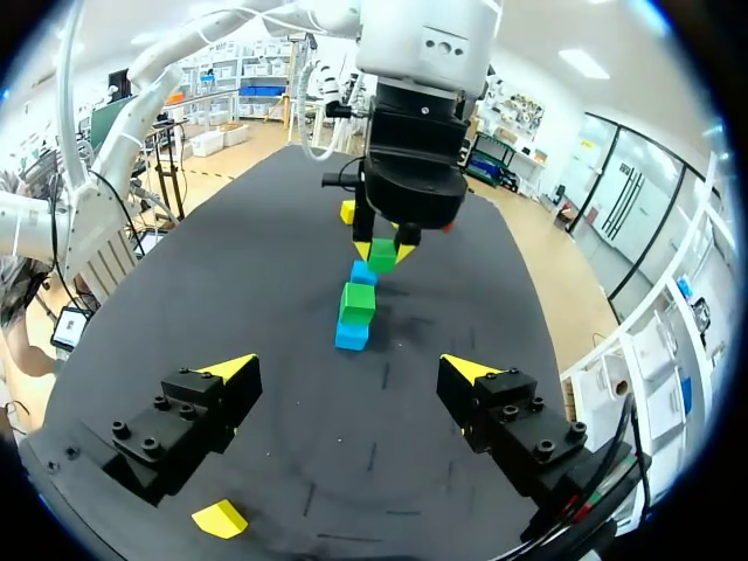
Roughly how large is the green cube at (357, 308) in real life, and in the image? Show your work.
Physical span ≈ 3.9 cm
Endpoints: (355, 323), (361, 284)
Span in the image = √((361 - 355)² + (323 - 284)²) = 39 px
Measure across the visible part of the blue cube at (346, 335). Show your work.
Physical span ≈ 3.2 cm
Endpoints: (335, 334), (367, 338)
Span in the image = √((367 - 335)² + (338 - 334)²) = 32 px
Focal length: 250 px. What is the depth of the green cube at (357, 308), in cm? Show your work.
Depth = focal length × physical span / span in the image = 250 × 3.9 / 39 = 25.0 cm
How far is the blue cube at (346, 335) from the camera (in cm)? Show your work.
Depth = focal length × physical span / span in the image = 250 × 3.2 / 32 = 25.0 cm
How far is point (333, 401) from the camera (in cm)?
21.5
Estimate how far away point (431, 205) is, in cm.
14.1
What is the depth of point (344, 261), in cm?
35.7
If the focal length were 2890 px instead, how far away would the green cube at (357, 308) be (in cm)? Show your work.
Depth = focal length × physical span / span in the image = 2890 × 3.9 / 39 = 289.0 cm
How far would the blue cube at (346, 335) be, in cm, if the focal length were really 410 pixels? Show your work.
Depth = focal length × physical span / span in the image = 410 × 3.2 / 32 = 41.0 cm
